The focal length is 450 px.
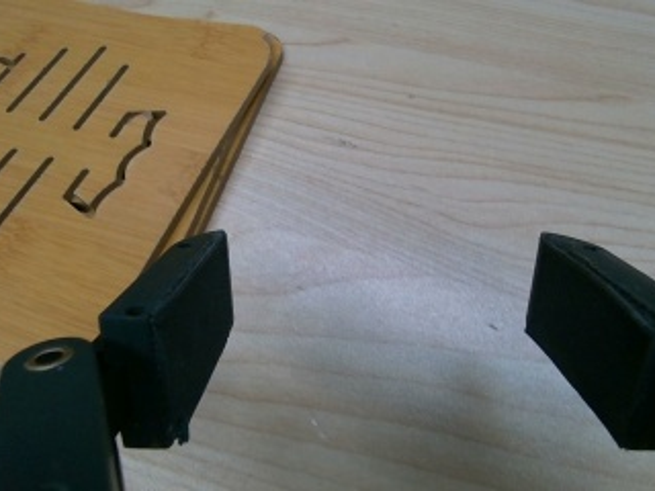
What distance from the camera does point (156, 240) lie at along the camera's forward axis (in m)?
0.141

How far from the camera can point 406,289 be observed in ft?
0.447

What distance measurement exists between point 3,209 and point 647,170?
219 millimetres

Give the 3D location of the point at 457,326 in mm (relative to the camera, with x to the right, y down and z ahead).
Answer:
(38, 24, 130)

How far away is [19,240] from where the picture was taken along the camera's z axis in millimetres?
145

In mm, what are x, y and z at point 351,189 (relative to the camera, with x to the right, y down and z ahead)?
(8, -19, 154)

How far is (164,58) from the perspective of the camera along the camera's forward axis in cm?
18.0

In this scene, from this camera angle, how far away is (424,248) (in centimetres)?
14.2

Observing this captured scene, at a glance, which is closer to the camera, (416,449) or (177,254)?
(177,254)

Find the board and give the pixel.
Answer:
(44, 174)

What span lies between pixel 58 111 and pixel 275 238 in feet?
0.327

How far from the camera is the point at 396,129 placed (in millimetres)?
164

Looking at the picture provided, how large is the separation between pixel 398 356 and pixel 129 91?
0.140 metres

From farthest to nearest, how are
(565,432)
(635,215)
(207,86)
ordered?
(207,86) > (635,215) > (565,432)

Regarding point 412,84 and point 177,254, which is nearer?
point 177,254

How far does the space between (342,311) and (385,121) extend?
0.249ft

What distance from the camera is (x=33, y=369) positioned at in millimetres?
62

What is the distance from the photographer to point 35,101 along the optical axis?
175 millimetres
